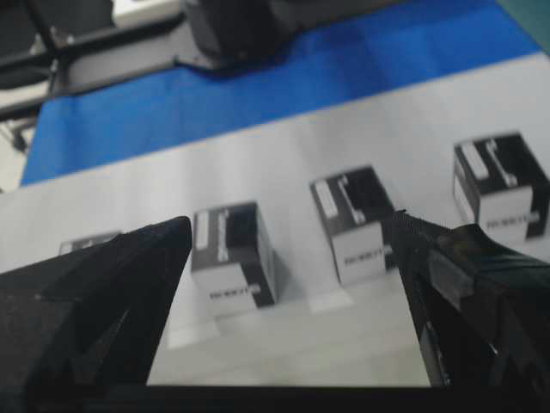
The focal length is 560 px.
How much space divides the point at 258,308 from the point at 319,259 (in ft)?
0.200

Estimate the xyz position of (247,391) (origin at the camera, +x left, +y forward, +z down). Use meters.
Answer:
(0.003, 0.073, 0.023)

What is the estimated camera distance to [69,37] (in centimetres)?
99.5

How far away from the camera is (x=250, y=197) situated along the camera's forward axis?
0.489 meters

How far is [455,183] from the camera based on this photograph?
1.380ft

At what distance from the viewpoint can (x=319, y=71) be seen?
750 millimetres

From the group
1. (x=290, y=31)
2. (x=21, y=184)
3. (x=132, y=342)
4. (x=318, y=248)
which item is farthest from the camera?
(x=290, y=31)

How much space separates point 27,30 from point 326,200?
1.623 m

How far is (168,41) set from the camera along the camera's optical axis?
91.5cm

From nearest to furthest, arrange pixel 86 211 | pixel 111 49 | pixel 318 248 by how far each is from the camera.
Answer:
pixel 318 248 → pixel 86 211 → pixel 111 49

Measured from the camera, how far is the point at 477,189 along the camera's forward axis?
0.367 meters

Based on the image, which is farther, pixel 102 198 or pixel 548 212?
pixel 102 198

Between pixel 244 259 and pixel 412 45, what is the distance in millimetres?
505

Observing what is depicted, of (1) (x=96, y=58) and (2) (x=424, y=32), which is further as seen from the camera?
(1) (x=96, y=58)

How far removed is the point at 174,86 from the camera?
0.802 meters

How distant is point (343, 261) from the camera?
381 mm

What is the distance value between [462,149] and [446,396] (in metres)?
0.350

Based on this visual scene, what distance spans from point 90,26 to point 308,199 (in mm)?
1387

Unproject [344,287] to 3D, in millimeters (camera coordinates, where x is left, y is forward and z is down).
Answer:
(-52, 398, 52)

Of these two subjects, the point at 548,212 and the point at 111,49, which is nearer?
the point at 548,212

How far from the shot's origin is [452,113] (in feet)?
1.682

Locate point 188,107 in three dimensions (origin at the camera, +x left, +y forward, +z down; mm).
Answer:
(112, 755, -145)

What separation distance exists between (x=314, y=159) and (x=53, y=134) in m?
0.440
